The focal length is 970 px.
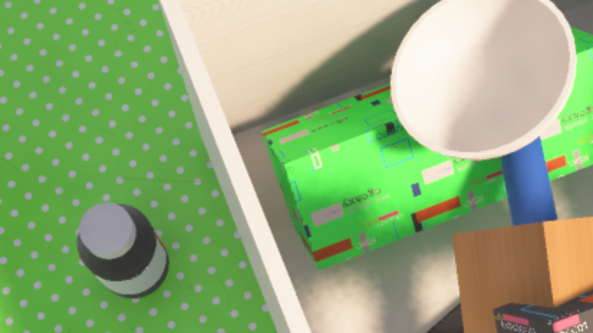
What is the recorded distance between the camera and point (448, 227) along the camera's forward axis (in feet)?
2.104

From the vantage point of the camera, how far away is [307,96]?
65.3 cm

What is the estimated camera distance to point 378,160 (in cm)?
56.6

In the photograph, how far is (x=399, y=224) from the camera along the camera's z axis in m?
0.583

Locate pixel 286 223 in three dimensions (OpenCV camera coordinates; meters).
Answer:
(-0.007, 0.038, 0.644)

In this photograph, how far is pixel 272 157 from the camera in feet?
1.992

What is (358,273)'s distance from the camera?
633mm

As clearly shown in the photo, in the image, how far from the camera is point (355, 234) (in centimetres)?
57.8

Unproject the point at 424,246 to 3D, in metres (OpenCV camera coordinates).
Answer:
(0.084, 0.052, 0.638)

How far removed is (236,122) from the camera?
25.44 inches

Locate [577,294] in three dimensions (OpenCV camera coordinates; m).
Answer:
(0.115, 0.052, 0.394)

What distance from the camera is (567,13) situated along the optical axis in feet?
2.262
